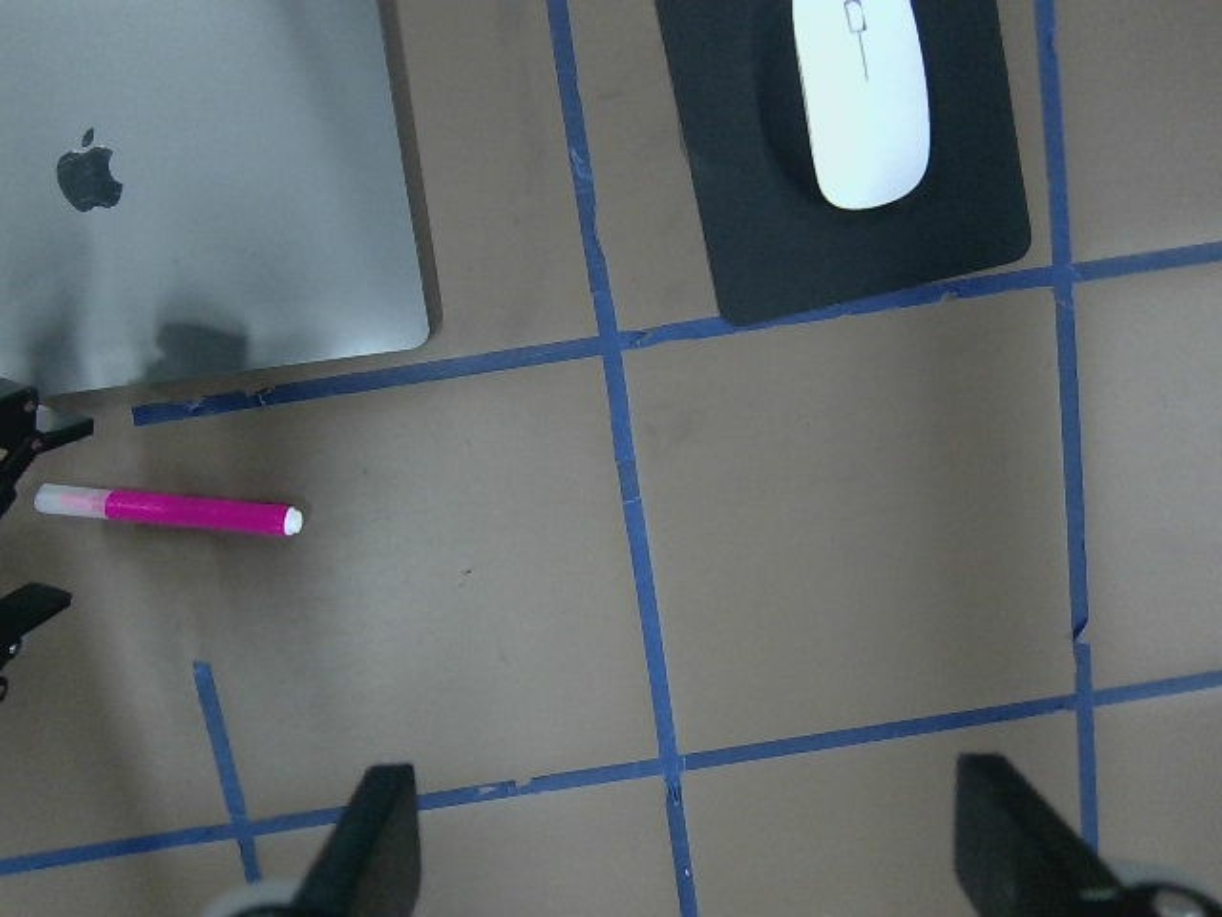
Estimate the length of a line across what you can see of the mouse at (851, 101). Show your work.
Physical size ≈ 5.9 cm
Edges: (804, 108), (926, 91)
Size in pixels = sqrt((926 - 804)^2 + (108 - 91)^2) = 123 px
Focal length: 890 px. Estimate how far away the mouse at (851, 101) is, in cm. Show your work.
Distance from the camera = focal length * physical size / size in pixels = 890 * 5.9 / 123 = 42.7 cm
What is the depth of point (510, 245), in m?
0.445
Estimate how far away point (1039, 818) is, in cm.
12.1
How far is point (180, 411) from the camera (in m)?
0.454
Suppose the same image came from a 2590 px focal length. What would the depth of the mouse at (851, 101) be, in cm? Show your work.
Distance from the camera = focal length * physical size / size in pixels = 2590 * 5.9 / 123 = 124.2 cm
